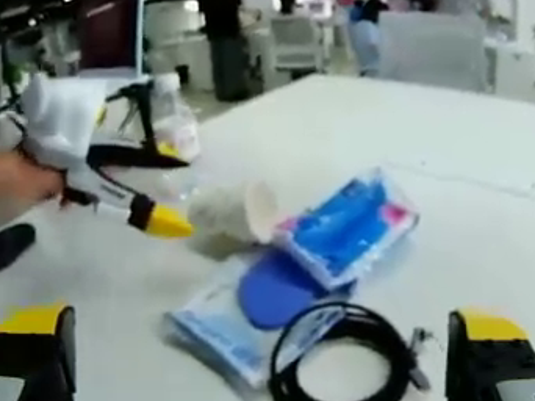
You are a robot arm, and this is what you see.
- Working up from the photo's lower edge, would the cup be met sooner than the bottle @ (175, 126)?
= yes
- Scanning the photo bottom row first and moving up, which gets encountered later, the cup or the bottle @ (175, 126)?
= the bottle
